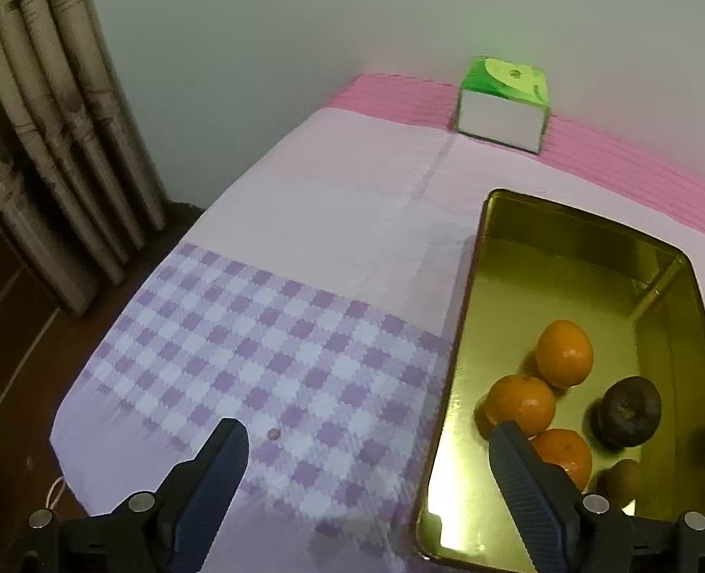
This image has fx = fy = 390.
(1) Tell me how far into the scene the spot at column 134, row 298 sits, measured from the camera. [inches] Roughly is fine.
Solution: 10 in.
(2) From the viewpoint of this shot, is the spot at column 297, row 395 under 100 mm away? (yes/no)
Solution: No.
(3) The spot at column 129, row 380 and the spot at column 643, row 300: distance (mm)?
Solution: 387 mm.
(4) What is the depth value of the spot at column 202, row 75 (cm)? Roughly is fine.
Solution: 63 cm.
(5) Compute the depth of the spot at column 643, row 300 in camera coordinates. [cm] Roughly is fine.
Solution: 24 cm.
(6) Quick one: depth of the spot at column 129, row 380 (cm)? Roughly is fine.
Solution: 22 cm.
